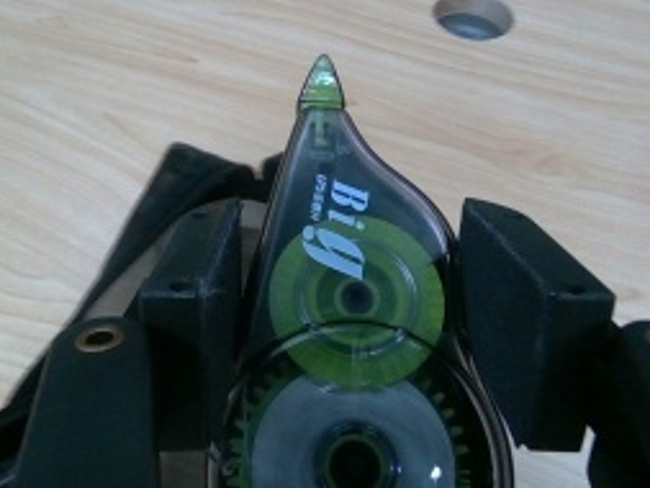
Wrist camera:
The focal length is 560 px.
Need depth of the spot at pixel <124, 124> from the camera.
A. 11.5 inches
B. 2.5 inches
C. 5.4 inches
A
Looking at this photo, what's the depth of the spot at pixel <204, 306>?
A. 2.8 inches
B. 1.4 inches
A
Which one is farther, camera-wise: the spot at pixel <599, 396> or the spot at pixel <648, 145>?
A. the spot at pixel <648, 145>
B. the spot at pixel <599, 396>
A
How much distance lies between the spot at pixel <124, 124> and the spot at pixel <70, 178>, point to point?
A. 0.4 inches
B. 0.7 inches
C. 1.7 inches
D. 1.1 inches
C
Depth of the spot at pixel <507, 165> from the viewer?
A. 7.6 inches
B. 11.2 inches
B
Could you check if the spot at pixel <70, 178> is closer to the camera than 5.5 inches?
A. No
B. Yes
A
I'd like the distance from the camera to the spot at pixel <499, 178>.
A. 11.0 inches
B. 18.3 inches
A
